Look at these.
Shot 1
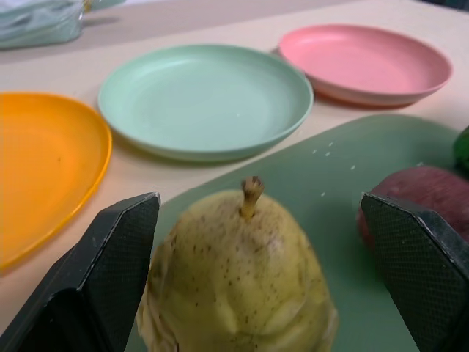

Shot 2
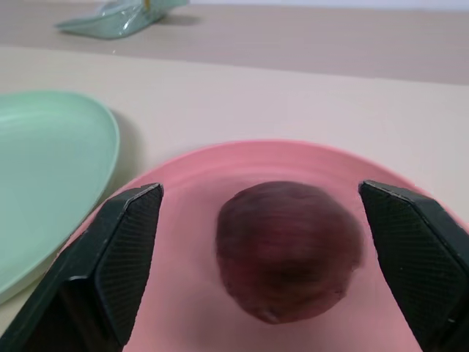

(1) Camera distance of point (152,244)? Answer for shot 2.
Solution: 89 millimeters.
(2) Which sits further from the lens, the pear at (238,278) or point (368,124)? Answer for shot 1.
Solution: Point (368,124).
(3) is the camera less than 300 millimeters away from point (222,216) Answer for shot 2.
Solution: Yes.
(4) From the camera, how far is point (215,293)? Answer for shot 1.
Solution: 75 millimeters.
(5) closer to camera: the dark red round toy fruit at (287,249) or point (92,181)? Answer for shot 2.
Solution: The dark red round toy fruit at (287,249).
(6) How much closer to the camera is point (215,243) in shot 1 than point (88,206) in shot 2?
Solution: 92 millimeters.
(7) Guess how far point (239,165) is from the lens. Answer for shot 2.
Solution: 184 millimeters.
